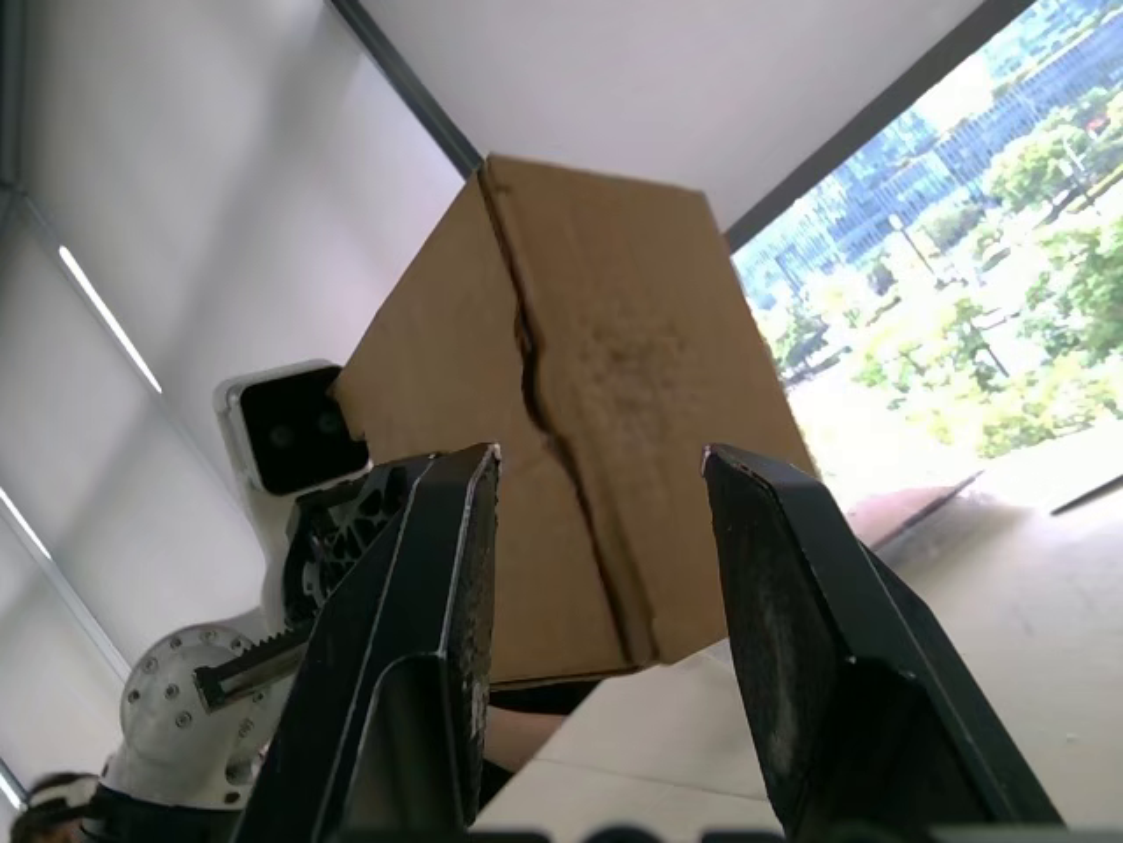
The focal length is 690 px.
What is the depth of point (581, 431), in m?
0.116
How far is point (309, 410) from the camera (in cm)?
23.8
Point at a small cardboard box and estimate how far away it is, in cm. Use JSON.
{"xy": [567, 324], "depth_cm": 12.1}
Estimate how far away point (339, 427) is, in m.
0.244
